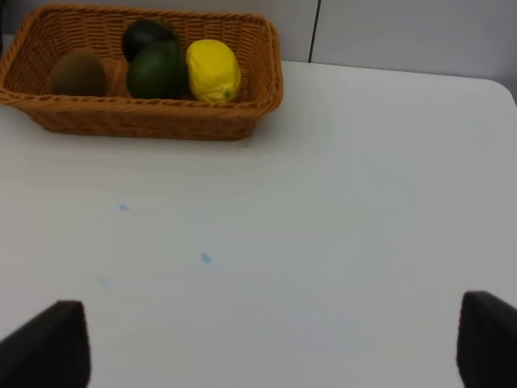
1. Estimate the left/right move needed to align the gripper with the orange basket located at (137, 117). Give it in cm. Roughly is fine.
left 13
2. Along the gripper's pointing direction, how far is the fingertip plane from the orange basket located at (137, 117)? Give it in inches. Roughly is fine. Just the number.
16
